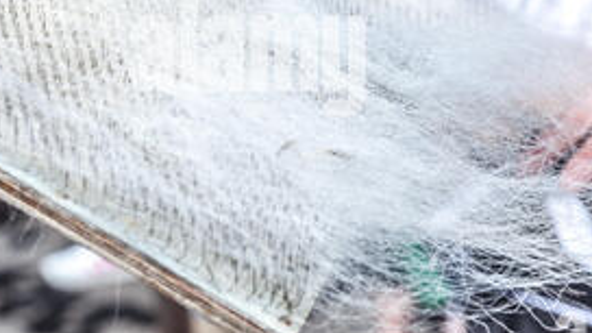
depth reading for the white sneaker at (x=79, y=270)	2.91 m.
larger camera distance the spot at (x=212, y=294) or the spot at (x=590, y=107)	The spot at (x=590, y=107).
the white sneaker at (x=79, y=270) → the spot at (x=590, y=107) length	1.56 m.
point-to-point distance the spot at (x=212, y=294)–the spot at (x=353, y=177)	0.21 m.
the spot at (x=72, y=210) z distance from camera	1.26 m.
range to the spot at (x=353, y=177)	1.38 m.
